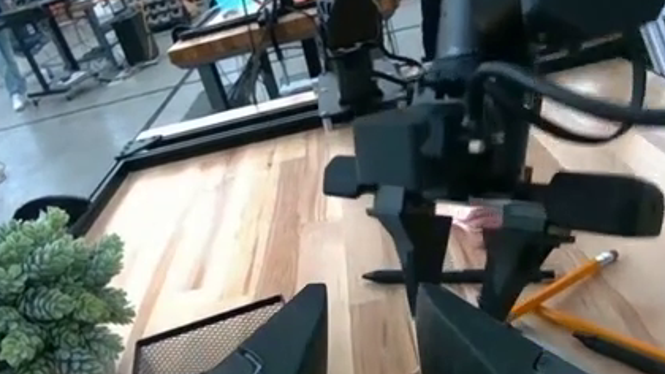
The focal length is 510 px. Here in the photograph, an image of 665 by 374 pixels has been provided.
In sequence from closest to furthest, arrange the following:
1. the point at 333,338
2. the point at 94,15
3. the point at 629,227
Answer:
the point at 629,227, the point at 333,338, the point at 94,15

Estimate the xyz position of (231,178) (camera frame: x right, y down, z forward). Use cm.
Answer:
(-13.0, -1.0, 66.7)

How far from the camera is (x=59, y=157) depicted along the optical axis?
3517 mm

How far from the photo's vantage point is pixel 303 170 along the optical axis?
63.4 cm

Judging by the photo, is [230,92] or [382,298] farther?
[230,92]

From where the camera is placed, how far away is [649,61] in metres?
0.646

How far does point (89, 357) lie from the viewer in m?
0.315

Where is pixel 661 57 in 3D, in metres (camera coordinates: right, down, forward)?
(0.398, -0.156, 0.626)

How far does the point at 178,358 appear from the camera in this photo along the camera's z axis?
1.132ft

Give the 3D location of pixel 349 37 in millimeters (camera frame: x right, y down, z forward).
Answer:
(23, -201, 707)

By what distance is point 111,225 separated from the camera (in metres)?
0.626

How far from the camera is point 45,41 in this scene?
4.914 metres

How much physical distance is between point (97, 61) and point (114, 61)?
23.7 centimetres

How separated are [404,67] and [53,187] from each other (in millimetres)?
2944

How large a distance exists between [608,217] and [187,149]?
64.2cm

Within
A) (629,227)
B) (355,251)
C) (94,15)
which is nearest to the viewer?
(629,227)

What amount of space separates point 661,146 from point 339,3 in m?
0.413

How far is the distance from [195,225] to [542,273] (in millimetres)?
369

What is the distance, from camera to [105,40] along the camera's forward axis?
4966 millimetres

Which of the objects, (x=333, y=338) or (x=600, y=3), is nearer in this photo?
(x=600, y=3)

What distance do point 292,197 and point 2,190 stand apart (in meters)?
3.375

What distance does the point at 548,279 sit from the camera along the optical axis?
1.210 feet

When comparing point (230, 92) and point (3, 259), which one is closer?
point (3, 259)
